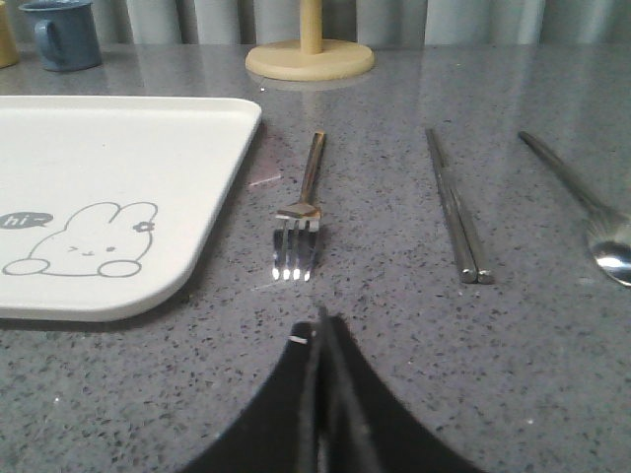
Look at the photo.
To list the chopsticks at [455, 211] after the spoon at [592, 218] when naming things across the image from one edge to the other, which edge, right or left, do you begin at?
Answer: right
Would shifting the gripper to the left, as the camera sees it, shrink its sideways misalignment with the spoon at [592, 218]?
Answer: no
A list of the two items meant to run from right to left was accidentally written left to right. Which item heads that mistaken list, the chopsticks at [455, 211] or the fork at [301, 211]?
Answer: the fork
